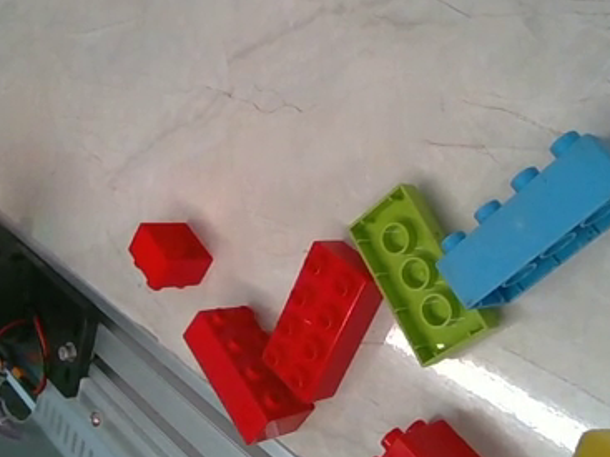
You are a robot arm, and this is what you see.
how far the point at (364, 246) from the loose legos seen at (323, 319)
Give it in centimetres. No need to be exact. Don't use digits.
three centimetres
Is the loose legos seen at (323, 319) less than 60 centimetres out from the lens? (yes/no)
yes
I need the actual distance from the long blue brick seen at (547, 215) to the point at (49, 206), not the on-screen one. Give it in centimetres. No need to be exact. Don't use digits.
thirty-eight centimetres
Estimate how far from the lens the long blue brick seen at (547, 215) is. Give it in centimetres. No need to be exact. Don't use digits.
twenty centimetres
Identify the one closer to the camera: the point at (49, 206) or the point at (235, 12).
the point at (235, 12)
